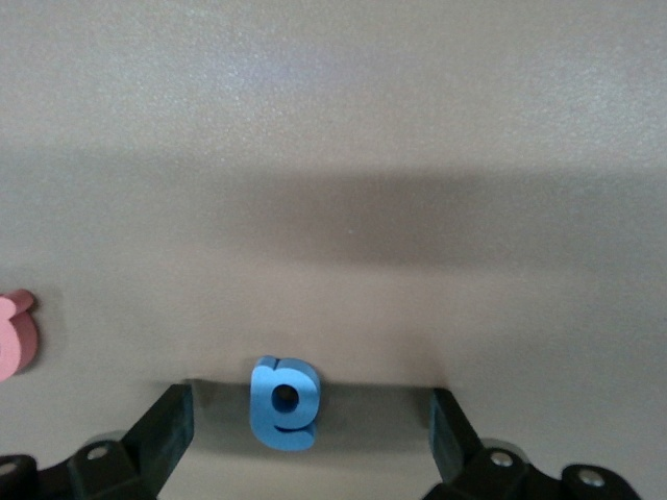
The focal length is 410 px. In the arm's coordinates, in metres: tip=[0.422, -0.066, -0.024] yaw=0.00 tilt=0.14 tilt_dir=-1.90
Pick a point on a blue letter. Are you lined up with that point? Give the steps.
Blue letter: at (281, 421)
Spot straight below the gripper: (311, 407)
Error right in the image ~ -0.008 m
Error up in the image ~ 0.009 m, after correcting for the viewing angle (in raw pixels, the point is below the landing spot)
Image right, in the arm's axes = (cos(yaw), sin(yaw)) = (cos(0.00), sin(0.00)) = (1.000, 0.000)
Image up, in the arm's axes = (-sin(yaw), cos(yaw)) = (0.000, 1.000)
Move = error right * image right + error up * image up = -0.008 * (1.000, 0.000) + 0.009 * (0.000, 1.000) = (-0.008, 0.009) m
Target = tip + move = (0.422, -0.066) + (-0.008, 0.009) = (0.414, -0.057) m
Distance to move = sqrt((-0.008)**2 + 0.009**2) = 0.012 m
Lined up (within 0.02 m)? 0.012 < 0.02, so yes
